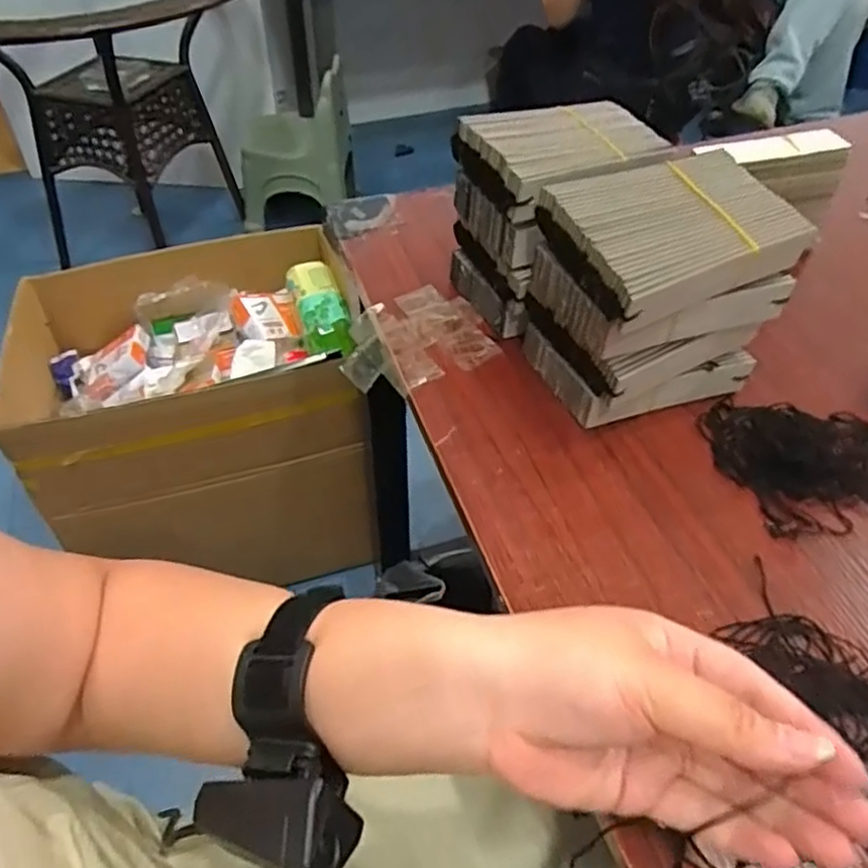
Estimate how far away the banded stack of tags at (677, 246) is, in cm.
42.7
